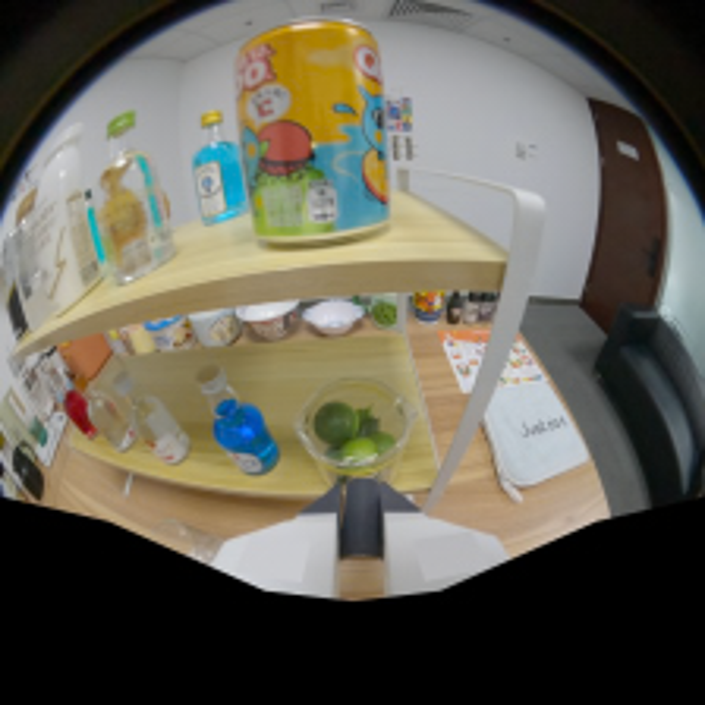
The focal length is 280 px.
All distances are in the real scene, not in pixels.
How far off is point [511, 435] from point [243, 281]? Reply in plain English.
Roughly 41.5 cm in a straight line.
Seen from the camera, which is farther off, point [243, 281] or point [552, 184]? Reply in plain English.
Point [552, 184] sits farther back.
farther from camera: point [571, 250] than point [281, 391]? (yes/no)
yes
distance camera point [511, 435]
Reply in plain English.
35.3 cm, roughly.
